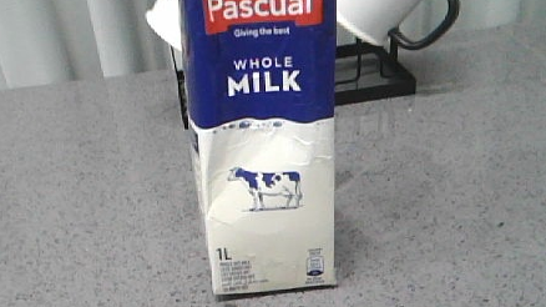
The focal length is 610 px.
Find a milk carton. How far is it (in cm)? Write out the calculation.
Pixel: (258, 10)
Edges: (190, 122), (332, 122)
Apparent span = 332 − 190 = 142 px
True span ≈ 7.2 cm
Distance = focal length × true span / apparent span = 610 × 7.2 / 142 = 30.9 cm
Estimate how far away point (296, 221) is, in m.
0.34
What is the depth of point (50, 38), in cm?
72.1
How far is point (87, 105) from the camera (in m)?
0.67
